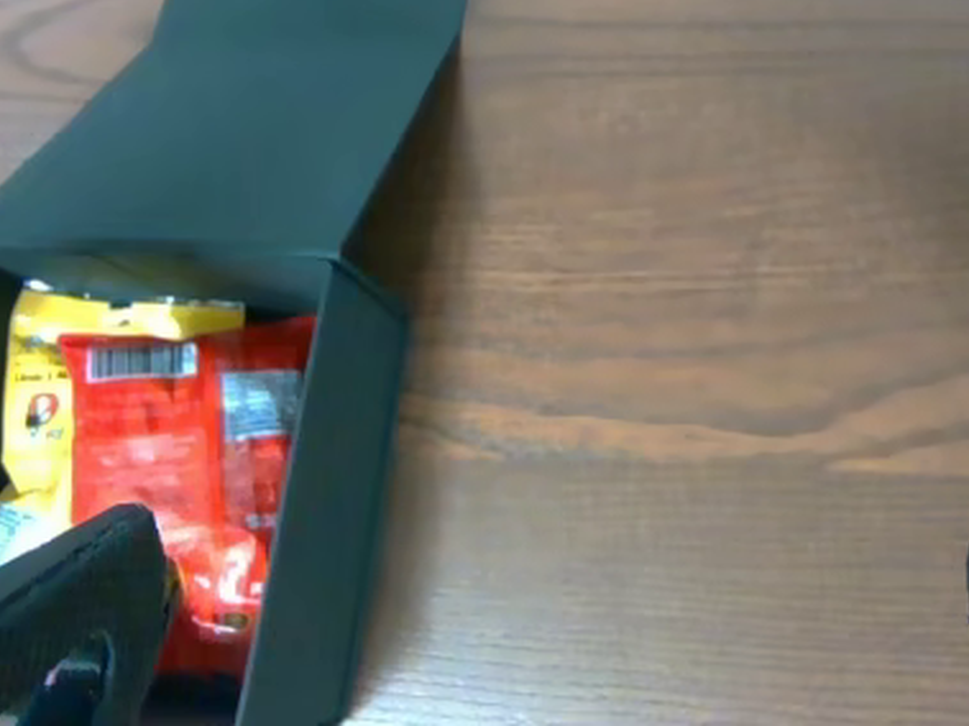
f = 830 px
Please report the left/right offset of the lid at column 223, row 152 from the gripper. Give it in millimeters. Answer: 160 mm left
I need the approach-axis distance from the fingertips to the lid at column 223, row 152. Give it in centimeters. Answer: 30.8 cm
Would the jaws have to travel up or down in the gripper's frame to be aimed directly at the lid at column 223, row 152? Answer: down
